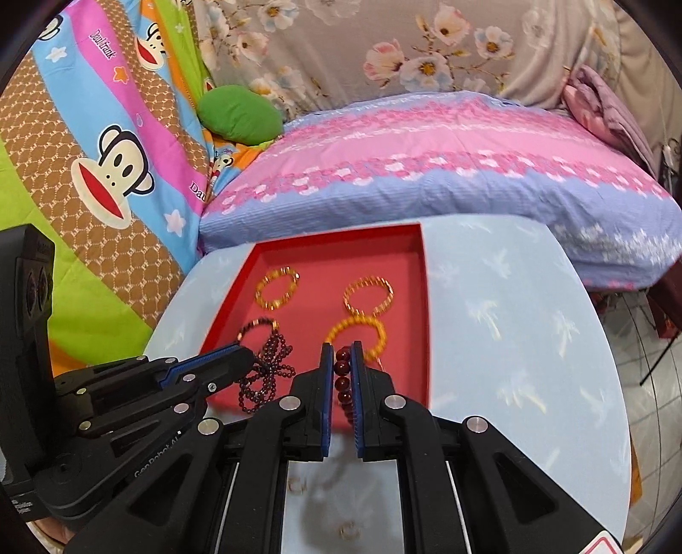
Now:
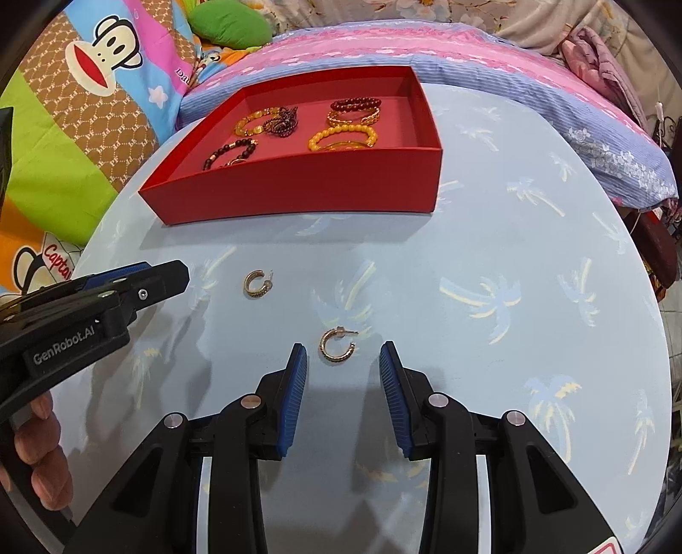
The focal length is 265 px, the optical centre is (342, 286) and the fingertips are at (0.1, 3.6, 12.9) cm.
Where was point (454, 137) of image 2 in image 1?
[459, 326]
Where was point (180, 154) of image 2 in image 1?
[217, 330]
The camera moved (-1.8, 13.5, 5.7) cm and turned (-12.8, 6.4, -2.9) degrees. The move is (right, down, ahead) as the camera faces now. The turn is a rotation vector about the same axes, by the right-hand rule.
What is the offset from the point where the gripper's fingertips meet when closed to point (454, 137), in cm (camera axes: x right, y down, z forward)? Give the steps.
Same point in image 1: (459, 326)
Lens distortion: too large to triangulate
Depth by eye ≈ 21.5 cm
Right of the camera ≈ 11.1 cm
Down from the camera ≈ -14.8 cm
Offset = (right, down, depth) - fingertips = (11.1, -14.8, 21.5) - (0.1, 3.6, 12.9) = (11.0, -18.4, 8.6) cm
Would the fingertips close on that exact spot? no
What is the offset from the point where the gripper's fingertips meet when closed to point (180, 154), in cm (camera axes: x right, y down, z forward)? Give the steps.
Same point in image 1: (217, 330)
Lens distortion: too large to triangulate
Depth by eye ≈ 21.0 cm
Right of the camera ≈ -16.7 cm
Down from the camera ≈ -13.7 cm
Offset = (right, down, depth) - fingertips = (-16.7, -13.7, 21.0) - (0.1, 3.6, 12.9) = (-16.8, -17.3, 8.1) cm
Would the fingertips close on that exact spot? no
